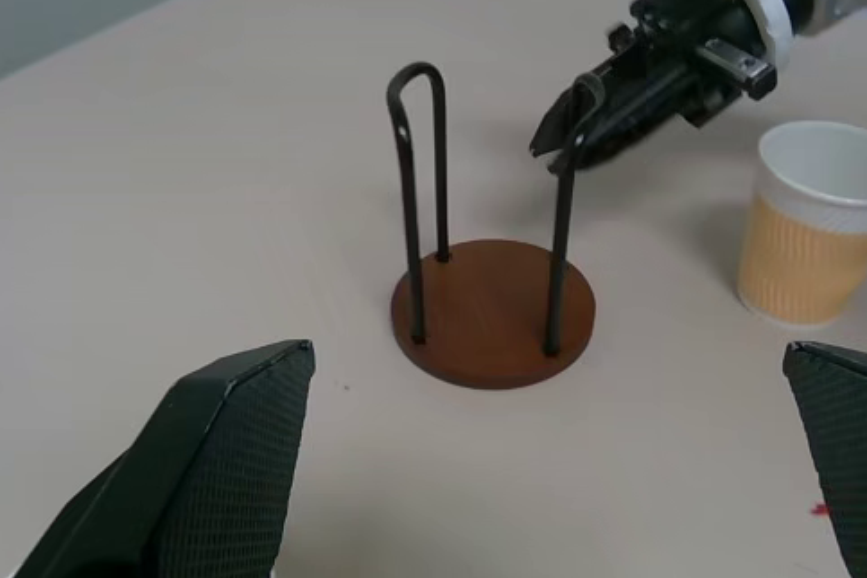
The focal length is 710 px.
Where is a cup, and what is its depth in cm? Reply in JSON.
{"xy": [830, 253], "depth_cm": 31.2}
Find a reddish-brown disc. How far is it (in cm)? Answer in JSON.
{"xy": [487, 293], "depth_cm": 36.7}
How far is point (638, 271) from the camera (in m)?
0.385
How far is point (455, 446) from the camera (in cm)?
30.9
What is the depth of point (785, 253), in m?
0.320
